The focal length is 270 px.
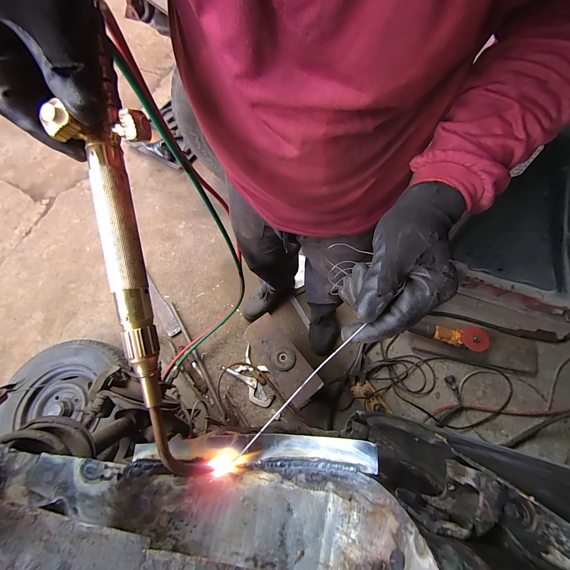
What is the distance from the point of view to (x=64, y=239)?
153.3 cm

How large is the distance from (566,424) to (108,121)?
66.12 inches

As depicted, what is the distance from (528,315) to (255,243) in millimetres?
1282

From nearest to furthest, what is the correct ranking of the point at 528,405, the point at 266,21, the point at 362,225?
the point at 266,21
the point at 362,225
the point at 528,405

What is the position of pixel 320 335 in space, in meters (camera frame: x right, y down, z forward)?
(0.156, 0.223, 1.194)

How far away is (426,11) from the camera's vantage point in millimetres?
165

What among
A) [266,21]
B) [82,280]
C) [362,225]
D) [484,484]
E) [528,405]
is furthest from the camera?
[82,280]

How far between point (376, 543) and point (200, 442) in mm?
171

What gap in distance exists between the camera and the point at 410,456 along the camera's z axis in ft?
1.251

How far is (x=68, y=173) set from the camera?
1782 millimetres

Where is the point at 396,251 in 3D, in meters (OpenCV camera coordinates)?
(0.095, -0.028, 0.231)

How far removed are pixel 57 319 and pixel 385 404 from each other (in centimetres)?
156.8

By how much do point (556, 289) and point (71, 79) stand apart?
5.206ft

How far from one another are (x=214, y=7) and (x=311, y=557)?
1.519 feet

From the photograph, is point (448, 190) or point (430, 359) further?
point (430, 359)

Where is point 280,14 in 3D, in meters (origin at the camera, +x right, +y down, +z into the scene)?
(-0.003, -0.197, 0.197)

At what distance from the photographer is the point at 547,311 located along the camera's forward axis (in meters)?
1.173

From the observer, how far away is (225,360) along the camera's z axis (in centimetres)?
119.9

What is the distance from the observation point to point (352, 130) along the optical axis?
0.264 metres

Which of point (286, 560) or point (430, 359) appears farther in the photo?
point (430, 359)

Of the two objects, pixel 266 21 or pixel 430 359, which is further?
pixel 430 359

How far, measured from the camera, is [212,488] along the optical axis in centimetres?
25.4

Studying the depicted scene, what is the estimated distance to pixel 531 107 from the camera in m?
0.240
